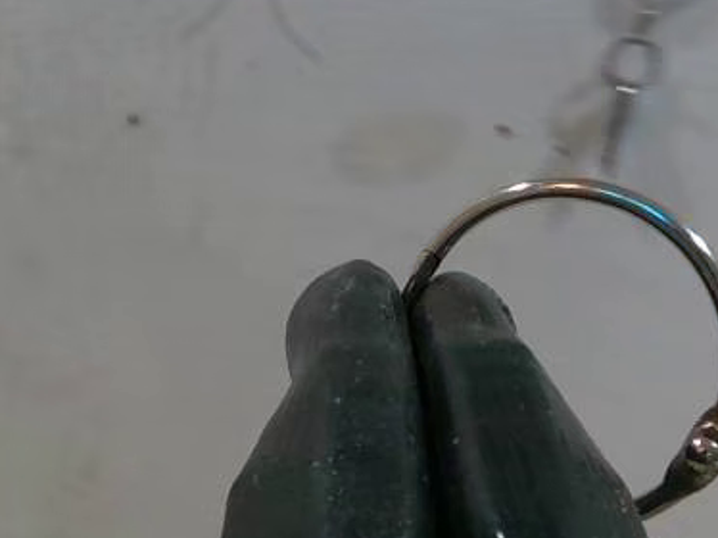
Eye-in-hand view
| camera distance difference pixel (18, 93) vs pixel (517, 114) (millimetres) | 125 |
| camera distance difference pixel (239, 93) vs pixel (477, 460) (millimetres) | 416 |
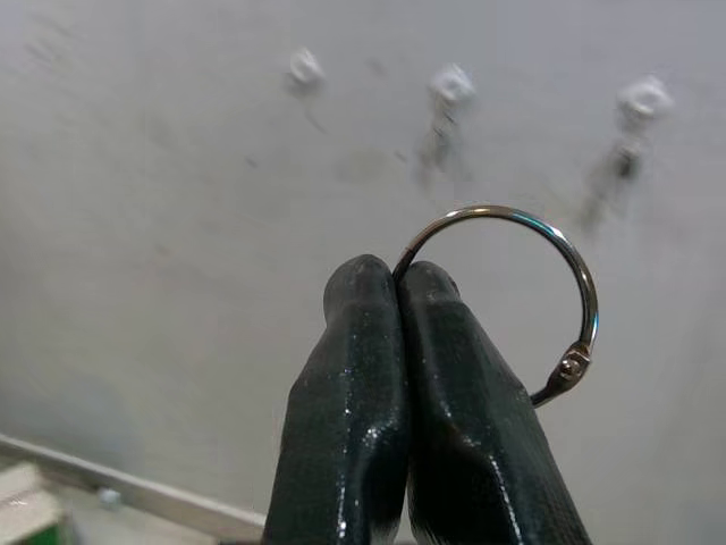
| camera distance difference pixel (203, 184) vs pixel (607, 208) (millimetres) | 216 |
